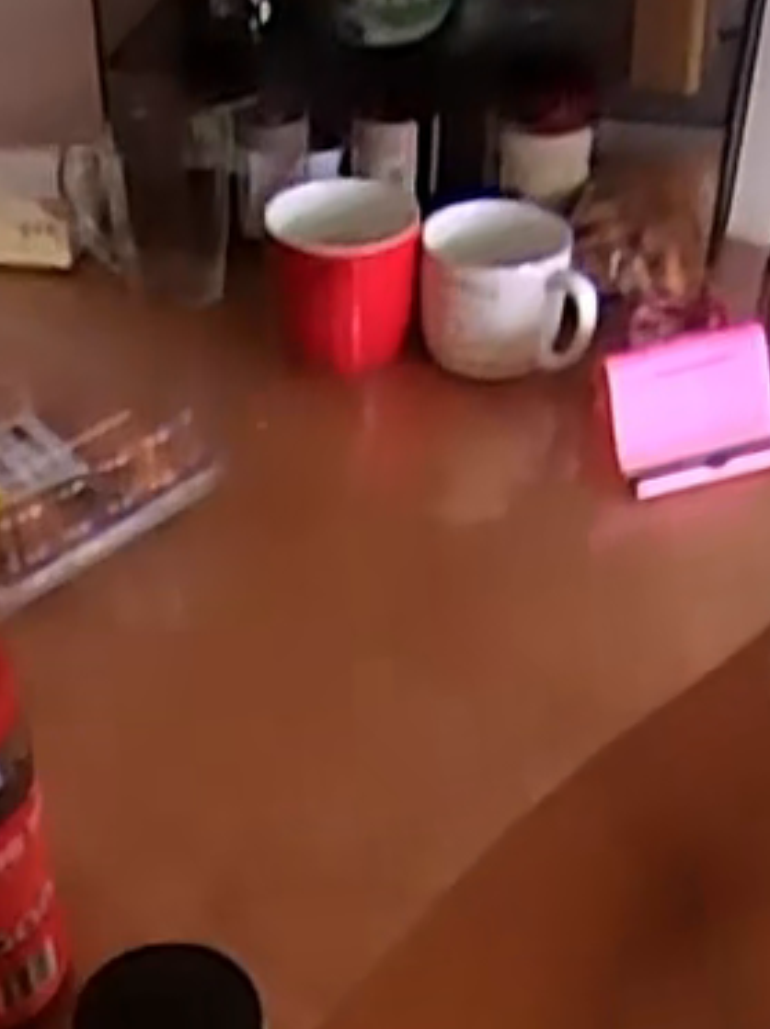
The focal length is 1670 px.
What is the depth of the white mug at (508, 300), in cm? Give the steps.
Endpoints: (505, 197), (505, 381)
Physical size ≈ 11.2 cm
Apparent size = 381 - 197 = 184 px
Depth = focal length * physical size / apparent size = 1670 * 11.2 / 184 = 101.7 cm
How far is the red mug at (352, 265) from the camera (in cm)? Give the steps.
Endpoints: (342, 177), (342, 376)
Physical size ≈ 12.2 cm
Apparent size = 376 - 177 = 199 px
Depth = focal length * physical size / apparent size = 1670 * 12.2 / 199 = 102.4 cm
